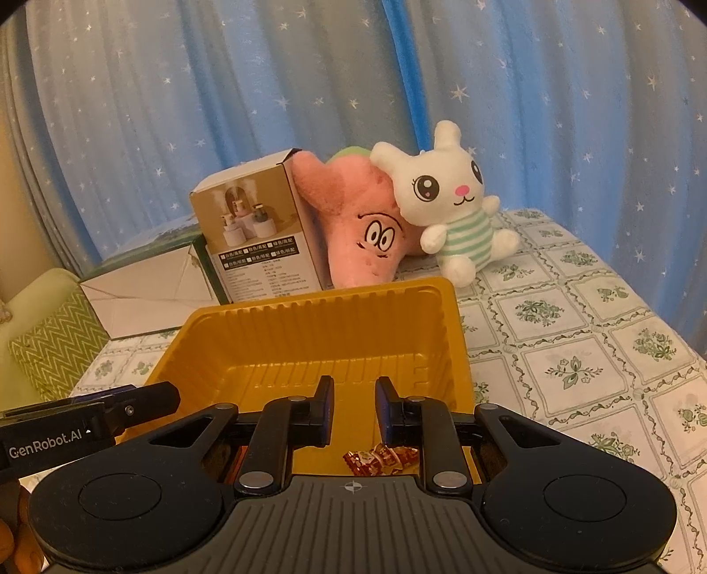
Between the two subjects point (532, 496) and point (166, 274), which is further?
point (166, 274)

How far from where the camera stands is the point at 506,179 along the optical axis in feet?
1.680

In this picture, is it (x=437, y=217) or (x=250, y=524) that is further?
(x=437, y=217)

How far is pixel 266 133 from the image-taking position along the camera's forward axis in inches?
24.17

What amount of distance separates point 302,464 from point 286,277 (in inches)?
10.09

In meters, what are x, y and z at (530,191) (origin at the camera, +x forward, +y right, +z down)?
(0.542, 0.341, -0.218)

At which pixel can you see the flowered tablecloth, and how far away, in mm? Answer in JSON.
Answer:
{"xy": [574, 353], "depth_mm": 255}

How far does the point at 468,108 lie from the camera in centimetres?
45.0

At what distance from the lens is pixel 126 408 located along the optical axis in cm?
12.8

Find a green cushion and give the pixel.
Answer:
(53, 335)

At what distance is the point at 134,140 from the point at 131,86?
0.162 m

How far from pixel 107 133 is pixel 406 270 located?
97.6cm

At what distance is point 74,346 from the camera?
838 millimetres

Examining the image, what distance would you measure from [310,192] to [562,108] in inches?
19.67

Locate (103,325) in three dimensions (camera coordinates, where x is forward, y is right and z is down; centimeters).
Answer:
(46.7, -44.5, 3.6)

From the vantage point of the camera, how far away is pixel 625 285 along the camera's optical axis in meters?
0.295

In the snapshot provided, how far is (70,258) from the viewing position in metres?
1.023

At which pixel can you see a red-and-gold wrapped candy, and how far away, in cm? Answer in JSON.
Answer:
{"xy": [379, 459], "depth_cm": 21.0}

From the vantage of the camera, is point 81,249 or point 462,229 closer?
point 462,229

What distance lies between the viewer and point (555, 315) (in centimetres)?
30.0
